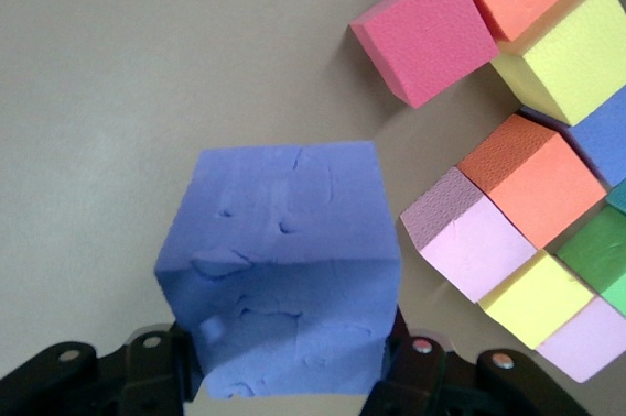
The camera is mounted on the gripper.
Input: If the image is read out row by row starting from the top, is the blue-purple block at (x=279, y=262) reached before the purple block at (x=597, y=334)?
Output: yes
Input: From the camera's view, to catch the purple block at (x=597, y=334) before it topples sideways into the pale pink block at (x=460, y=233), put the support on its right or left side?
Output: left
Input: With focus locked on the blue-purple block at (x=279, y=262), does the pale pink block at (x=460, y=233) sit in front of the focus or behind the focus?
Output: behind the focus
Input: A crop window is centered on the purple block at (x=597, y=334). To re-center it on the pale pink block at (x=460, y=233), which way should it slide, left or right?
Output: left
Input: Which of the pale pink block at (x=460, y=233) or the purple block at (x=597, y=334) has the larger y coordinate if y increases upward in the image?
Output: the pale pink block
